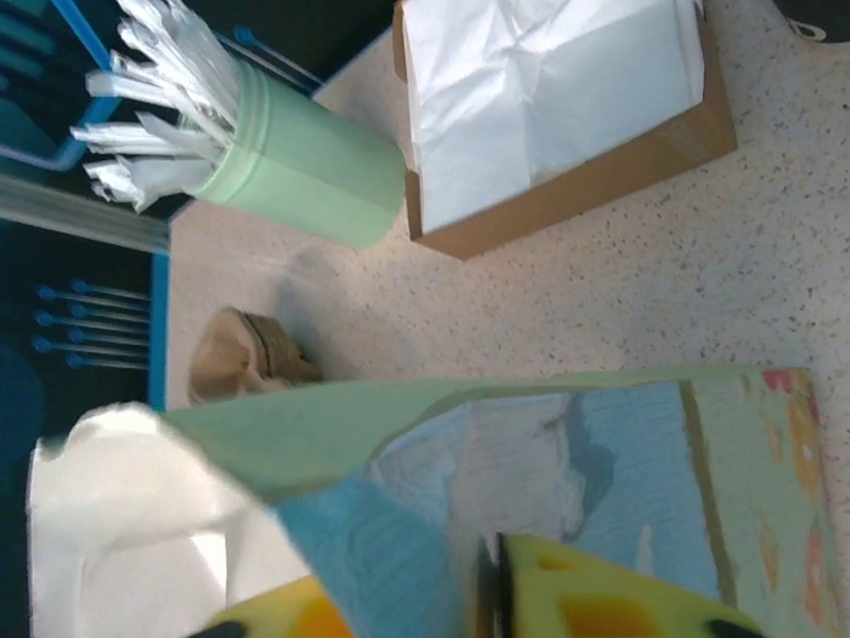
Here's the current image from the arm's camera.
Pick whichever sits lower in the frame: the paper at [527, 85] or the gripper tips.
The gripper tips.
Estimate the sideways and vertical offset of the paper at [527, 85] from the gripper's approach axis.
Right: 3.8 cm, up: 6.5 cm.
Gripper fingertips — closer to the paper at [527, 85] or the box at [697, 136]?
The box.
